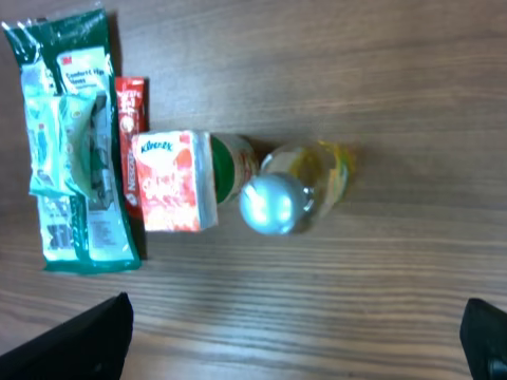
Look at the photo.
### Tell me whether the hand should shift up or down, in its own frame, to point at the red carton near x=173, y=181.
Down.

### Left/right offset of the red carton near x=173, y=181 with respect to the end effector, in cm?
Left: 8.8 centimeters.

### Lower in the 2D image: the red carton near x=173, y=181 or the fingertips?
The fingertips.

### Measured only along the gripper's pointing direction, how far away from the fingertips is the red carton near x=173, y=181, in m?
0.152 meters.

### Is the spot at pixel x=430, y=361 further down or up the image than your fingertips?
Down.

